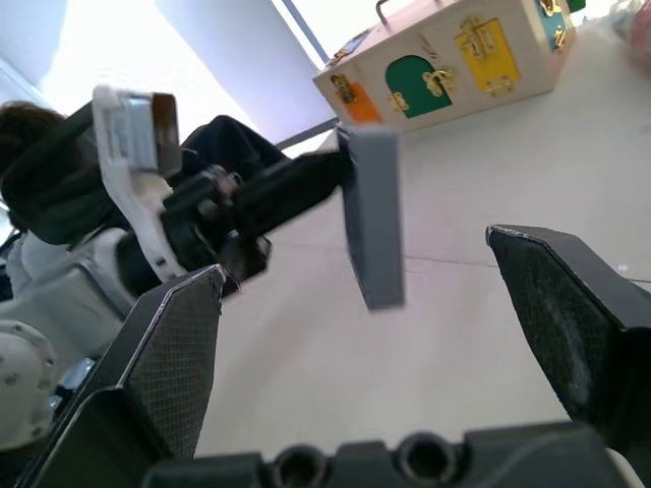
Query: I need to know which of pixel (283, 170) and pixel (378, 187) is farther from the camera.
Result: pixel (283, 170)
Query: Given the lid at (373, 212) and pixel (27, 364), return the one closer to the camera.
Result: the lid at (373, 212)
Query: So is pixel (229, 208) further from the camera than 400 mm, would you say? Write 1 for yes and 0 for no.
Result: 0
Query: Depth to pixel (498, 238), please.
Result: 98 mm
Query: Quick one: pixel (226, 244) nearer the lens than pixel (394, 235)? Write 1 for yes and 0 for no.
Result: 0
